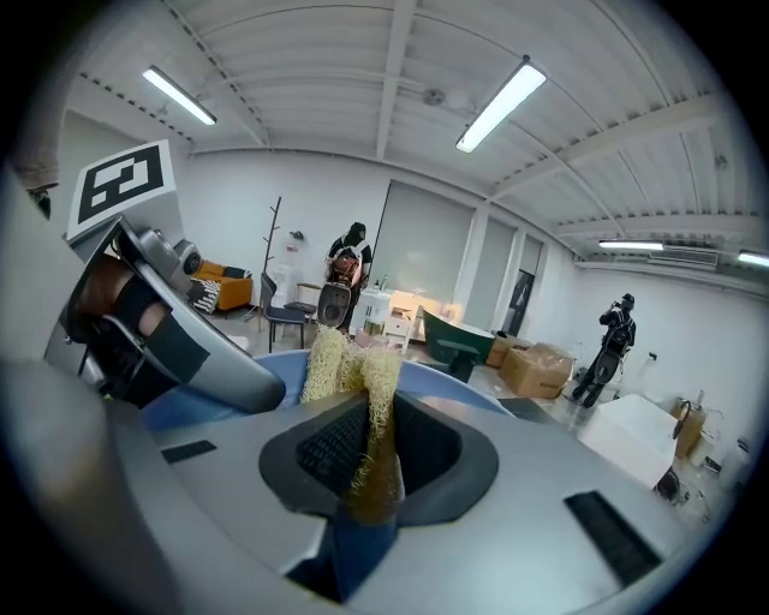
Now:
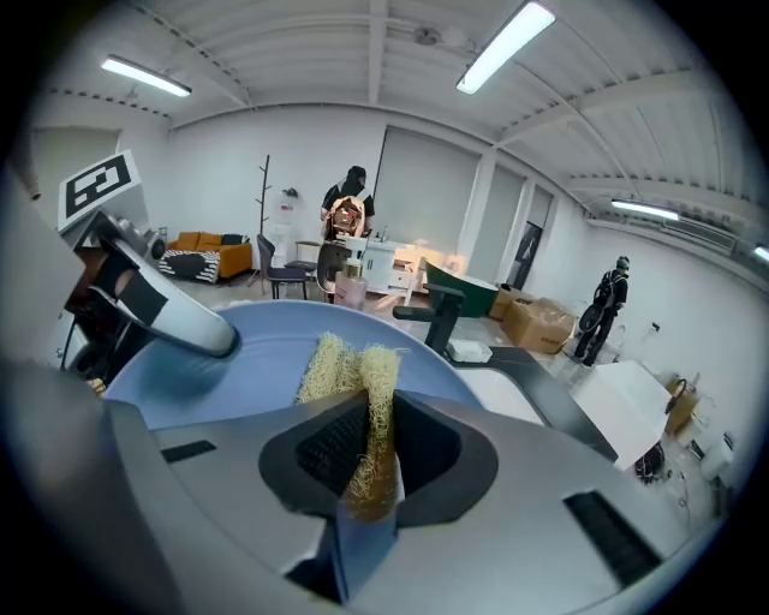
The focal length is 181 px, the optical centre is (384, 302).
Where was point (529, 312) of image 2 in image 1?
[526, 358]
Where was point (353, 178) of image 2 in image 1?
[355, 232]
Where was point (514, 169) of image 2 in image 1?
[506, 221]
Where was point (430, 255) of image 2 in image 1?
[427, 303]
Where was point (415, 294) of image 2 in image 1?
[412, 342]
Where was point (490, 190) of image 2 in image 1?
[484, 241]
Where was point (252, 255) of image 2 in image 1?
[253, 291]
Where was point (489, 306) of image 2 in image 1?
[486, 354]
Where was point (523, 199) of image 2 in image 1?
[514, 249]
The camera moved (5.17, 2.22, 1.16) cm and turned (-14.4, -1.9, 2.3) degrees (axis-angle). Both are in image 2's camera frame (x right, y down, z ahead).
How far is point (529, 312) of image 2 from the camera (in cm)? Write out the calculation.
In image 1: (526, 358)
Lens distortion: too large to triangulate
Depth by eye ≈ 196.2 cm
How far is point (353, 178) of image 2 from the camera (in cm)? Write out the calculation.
In image 1: (355, 232)
Lens distortion: too large to triangulate
Depth by eye ≈ 152.9 cm
